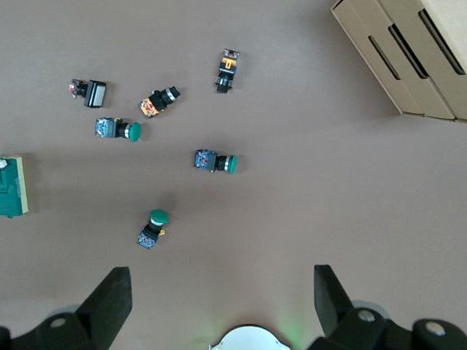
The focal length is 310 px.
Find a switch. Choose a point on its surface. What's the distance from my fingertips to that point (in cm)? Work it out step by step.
Where the fingertips would meet: pixel (222, 271), depth ~ 16.4 cm
Switch: pixel (6, 185), depth ~ 61.5 cm
Ahead = object depth - fingertip depth = 61.5 - 16.4 = 45.1 cm
Right of the fingertips ~ -45.9 cm
Down from the fingertips ~ -0.4 cm
Distance = sqrt(ahead**2 + right**2 + down**2) = sqrt(45.1**2 + (-45.9)**2 + (-0.4)**2) = 64.4 cm
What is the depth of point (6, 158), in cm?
62.5
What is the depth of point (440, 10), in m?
0.333
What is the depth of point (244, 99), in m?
0.606
